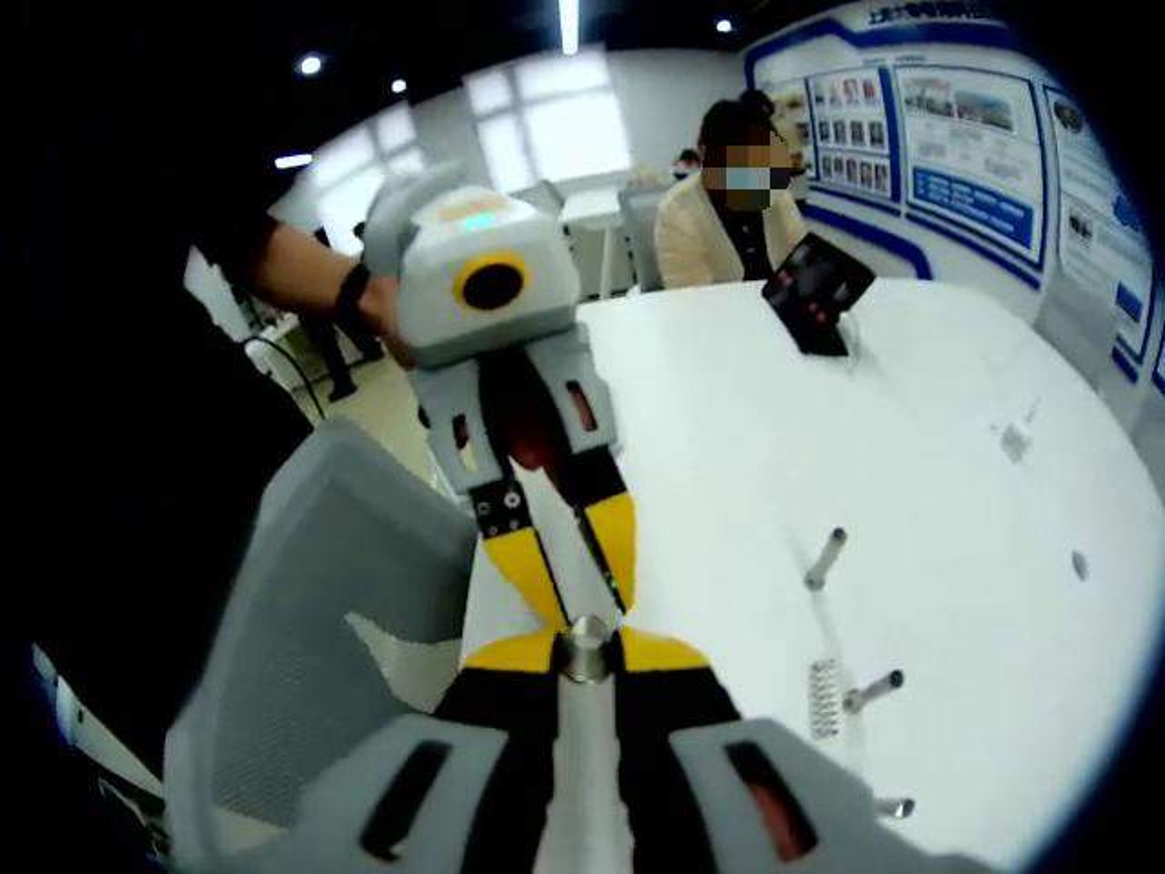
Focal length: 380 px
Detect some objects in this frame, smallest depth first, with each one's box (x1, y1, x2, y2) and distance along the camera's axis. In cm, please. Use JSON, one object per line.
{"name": "metal spring", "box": [808, 659, 841, 739], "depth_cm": 16.6}
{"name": "black wristband", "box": [333, 264, 371, 320], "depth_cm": 20.8}
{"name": "black tablet", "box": [763, 233, 876, 357], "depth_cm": 42.8}
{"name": "gray mesh chair", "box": [617, 186, 670, 293], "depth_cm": 103.3}
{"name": "white desk", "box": [559, 186, 623, 299], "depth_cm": 175.5}

